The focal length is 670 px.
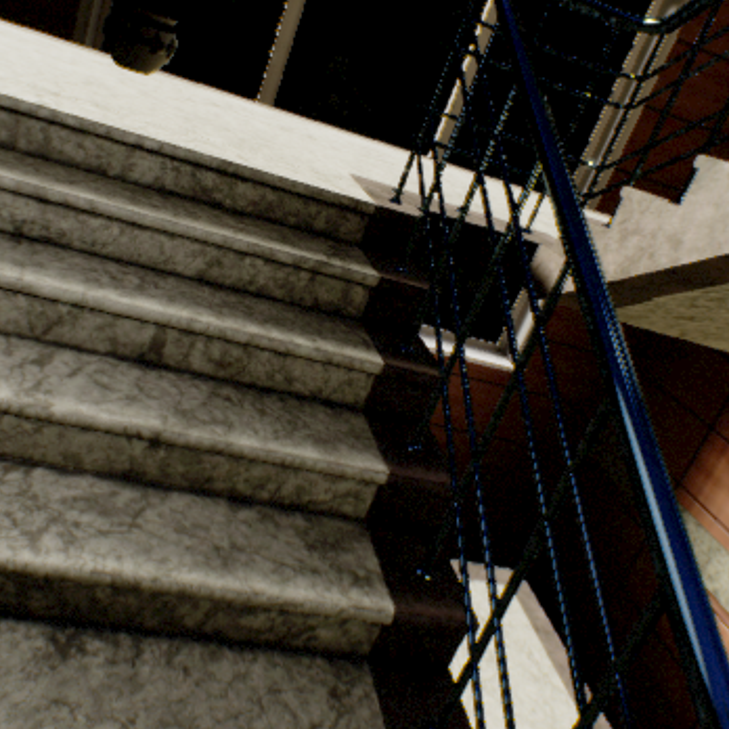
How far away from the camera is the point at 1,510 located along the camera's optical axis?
1.48 metres

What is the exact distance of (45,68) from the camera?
265cm

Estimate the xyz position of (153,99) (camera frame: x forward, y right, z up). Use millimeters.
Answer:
(2894, -987, 1236)

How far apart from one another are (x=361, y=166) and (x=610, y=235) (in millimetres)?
1249

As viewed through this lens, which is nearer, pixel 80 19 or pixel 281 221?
pixel 281 221

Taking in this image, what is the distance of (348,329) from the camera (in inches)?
86.5

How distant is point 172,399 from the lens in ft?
5.86

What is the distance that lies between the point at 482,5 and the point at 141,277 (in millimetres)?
3802

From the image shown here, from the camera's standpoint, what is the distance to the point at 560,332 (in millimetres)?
5866

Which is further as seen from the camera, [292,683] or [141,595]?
[292,683]

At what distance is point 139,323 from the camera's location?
6.02 feet

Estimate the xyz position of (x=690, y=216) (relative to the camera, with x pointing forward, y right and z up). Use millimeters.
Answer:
(2172, 1013, 480)

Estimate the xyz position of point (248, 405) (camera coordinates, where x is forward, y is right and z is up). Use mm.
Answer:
(1905, -337, -104)

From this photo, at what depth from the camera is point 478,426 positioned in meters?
6.15

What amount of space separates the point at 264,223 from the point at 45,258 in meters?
0.78

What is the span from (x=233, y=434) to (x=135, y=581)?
0.42 metres

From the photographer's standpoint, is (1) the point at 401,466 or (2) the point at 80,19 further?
(2) the point at 80,19

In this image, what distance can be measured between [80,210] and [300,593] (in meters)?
1.24

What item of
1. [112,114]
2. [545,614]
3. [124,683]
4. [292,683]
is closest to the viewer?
[124,683]

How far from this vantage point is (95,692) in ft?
4.68

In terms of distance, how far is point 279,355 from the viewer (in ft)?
6.52

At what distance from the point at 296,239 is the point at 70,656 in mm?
1372

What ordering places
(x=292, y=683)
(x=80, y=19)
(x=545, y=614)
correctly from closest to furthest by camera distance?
(x=292, y=683) < (x=80, y=19) < (x=545, y=614)
